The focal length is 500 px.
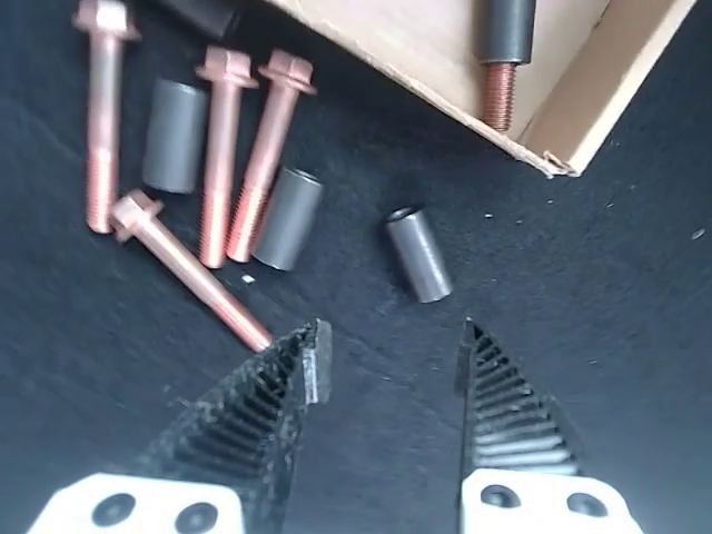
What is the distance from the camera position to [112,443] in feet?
0.726

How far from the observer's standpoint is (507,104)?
0.612 feet

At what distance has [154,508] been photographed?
2.86 inches

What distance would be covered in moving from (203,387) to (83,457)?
0.062 m

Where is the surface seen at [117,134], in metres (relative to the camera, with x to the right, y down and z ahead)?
(-0.084, -0.045, 0.183)

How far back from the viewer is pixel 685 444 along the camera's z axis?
24.4 centimetres

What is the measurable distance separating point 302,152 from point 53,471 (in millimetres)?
176

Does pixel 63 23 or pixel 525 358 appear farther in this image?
pixel 525 358

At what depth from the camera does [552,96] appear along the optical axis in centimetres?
19.4

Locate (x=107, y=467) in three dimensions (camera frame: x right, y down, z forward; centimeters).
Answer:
(-10.7, 9.1, 22.4)

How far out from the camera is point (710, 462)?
0.248m

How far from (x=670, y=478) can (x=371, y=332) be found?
0.170 m

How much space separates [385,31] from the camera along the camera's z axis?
18.5cm

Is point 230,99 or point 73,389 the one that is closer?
point 230,99

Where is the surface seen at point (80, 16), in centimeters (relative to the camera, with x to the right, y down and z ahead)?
(-9.0, -8.1, 16.8)

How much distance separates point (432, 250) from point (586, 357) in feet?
0.306

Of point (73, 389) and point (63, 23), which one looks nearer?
point (63, 23)

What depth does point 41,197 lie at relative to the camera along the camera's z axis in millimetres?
196

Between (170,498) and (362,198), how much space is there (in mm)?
145

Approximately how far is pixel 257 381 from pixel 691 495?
0.256 metres

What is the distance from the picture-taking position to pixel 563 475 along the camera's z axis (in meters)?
0.081
